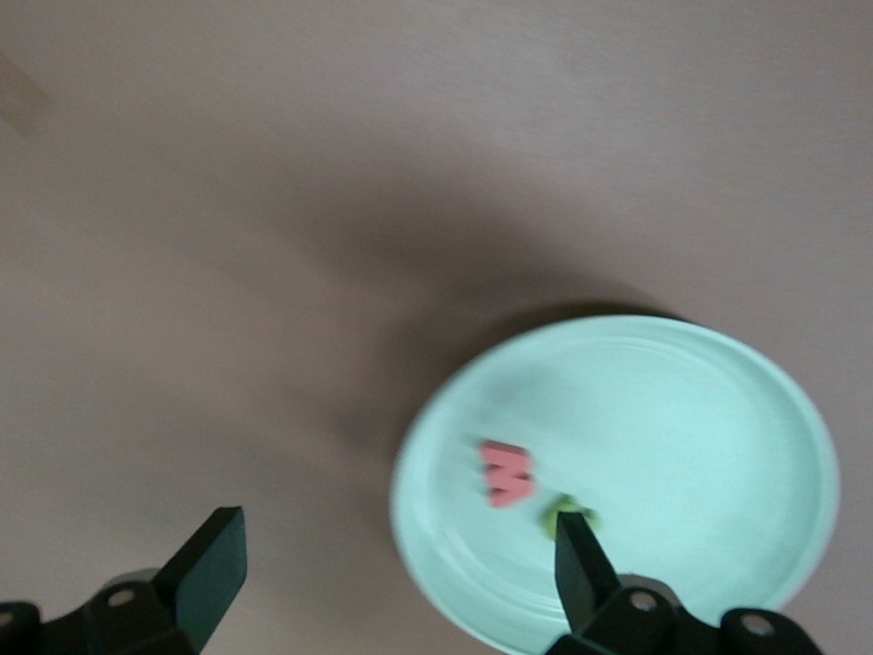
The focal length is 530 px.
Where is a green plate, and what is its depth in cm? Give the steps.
Position in the image: (708, 397)
Edges: (391, 514), (831, 441)
Apparent size = sqrt((831 - 391)^2 + (514 - 441)^2) = 446 px
Real size: about 19.7 cm
Distance from the camera = focal length * real size / apparent size = 530 * 19.7 / 446 = 23.4 cm
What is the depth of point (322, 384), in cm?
26.3
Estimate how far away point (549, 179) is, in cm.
22.3
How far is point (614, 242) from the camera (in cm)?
23.0
